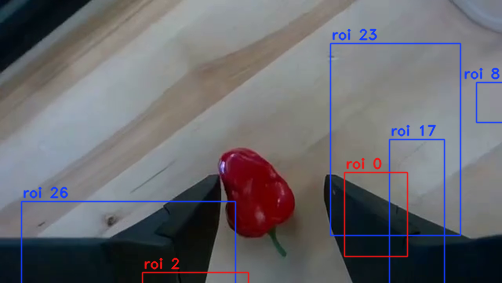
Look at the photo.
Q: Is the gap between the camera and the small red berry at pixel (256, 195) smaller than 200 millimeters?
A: yes
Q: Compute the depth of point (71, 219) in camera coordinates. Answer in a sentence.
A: Along the camera's viewing axis, point (71, 219) is 122 millimeters out.
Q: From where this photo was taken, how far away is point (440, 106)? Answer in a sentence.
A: The distance between the lens and point (440, 106) is 104 millimeters.
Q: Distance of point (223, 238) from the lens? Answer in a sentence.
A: The distance from the camera to point (223, 238) is 110 millimeters.
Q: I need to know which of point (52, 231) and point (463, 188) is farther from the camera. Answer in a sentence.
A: Looking at point (52, 231) and point (463, 188), the one further back is point (52, 231).
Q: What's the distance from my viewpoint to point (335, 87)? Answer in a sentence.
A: In this image, the depth of point (335, 87) is roughly 111 millimeters.
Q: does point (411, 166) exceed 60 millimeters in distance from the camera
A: yes
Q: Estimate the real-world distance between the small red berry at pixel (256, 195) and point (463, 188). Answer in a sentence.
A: Measured in 3D, the distance from the small red berry at pixel (256, 195) to point (463, 188) is 82 millimeters.
